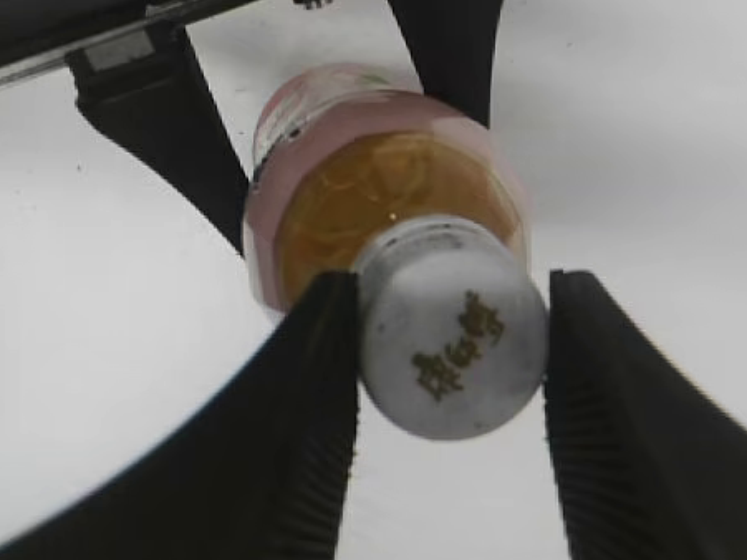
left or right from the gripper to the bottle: Left
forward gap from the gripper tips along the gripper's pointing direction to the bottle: 4 centimeters
